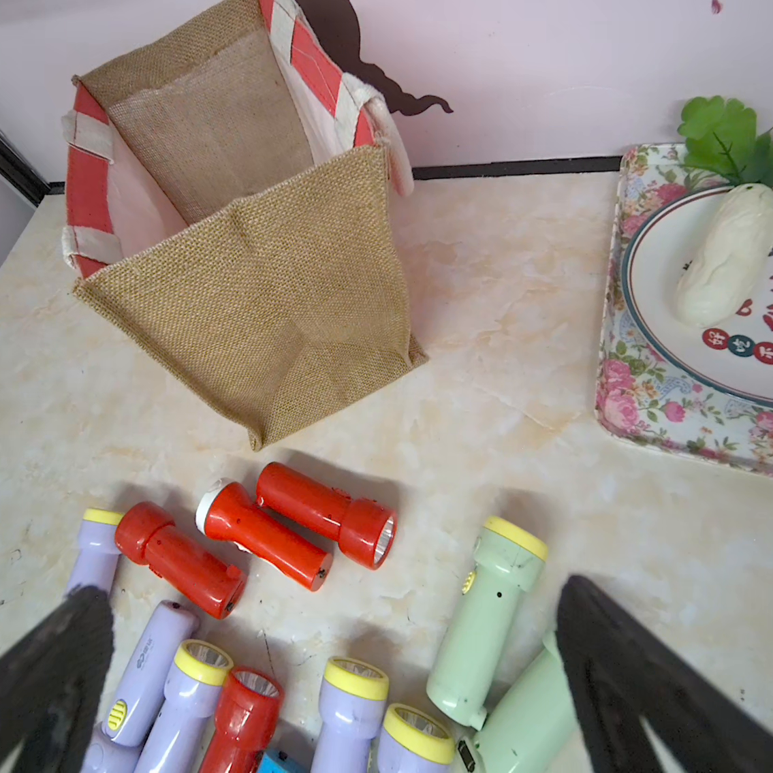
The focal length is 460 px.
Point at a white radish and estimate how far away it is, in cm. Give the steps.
Pixel: (715, 286)
Endpoints: (694, 326), (770, 188)
Span in the image = √((770 - 694)² + (326 - 188)²) = 158 px
True span ≈ 12.0 cm
Depth = focal length · true span / span in the image = 460 · 12.0 / 158 = 34.9 cm
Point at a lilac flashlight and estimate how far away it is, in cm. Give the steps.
Pixel: (352, 695)
Endpoints: (320, 713), (381, 722)
Span in the image = √((381 - 320)² + (722 - 713)²) = 62 px
True span ≈ 4.1 cm
Depth = focal length · true span / span in the image = 460 · 4.1 / 62 = 30.4 cm
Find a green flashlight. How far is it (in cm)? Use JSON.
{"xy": [511, 556], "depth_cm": 31.7}
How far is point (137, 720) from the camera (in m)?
0.34
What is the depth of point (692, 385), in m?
0.37
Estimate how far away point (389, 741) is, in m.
0.29
